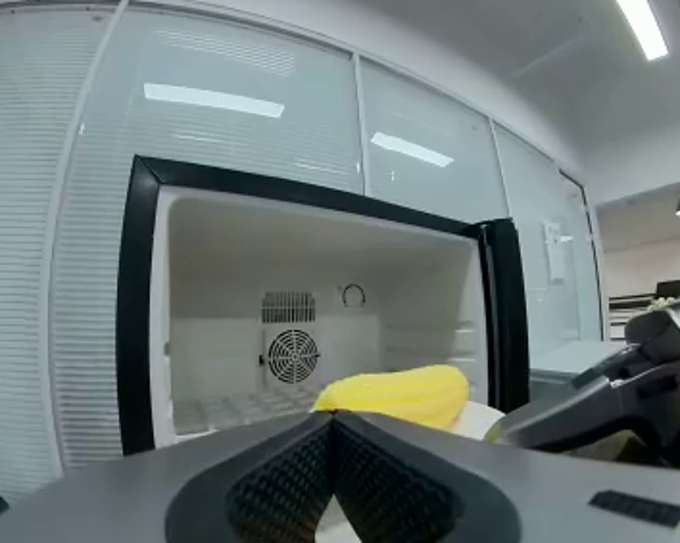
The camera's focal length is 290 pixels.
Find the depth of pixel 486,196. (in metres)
Maybe 1.518 metres.

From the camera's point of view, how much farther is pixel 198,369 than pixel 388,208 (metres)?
0.061 metres farther.

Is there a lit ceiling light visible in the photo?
Yes, at the upper right.

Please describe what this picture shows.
A gripper's dark textured fingers appear in front of a yellow, elongated object and an open white compartment with a black frame, with glass partitions behind it and part of another mechanical device at the right.

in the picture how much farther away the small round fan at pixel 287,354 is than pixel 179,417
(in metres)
The small round fan at pixel 287,354 is 0.153 metres farther back.

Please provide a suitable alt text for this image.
A wide-angle view past a gripper toward a yellow object and an open, white-lined compartment.

